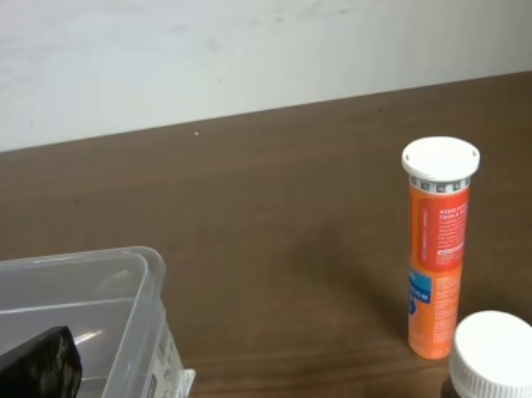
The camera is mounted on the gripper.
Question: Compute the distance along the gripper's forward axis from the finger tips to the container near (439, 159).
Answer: Around 12 cm

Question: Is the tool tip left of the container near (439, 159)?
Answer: Yes

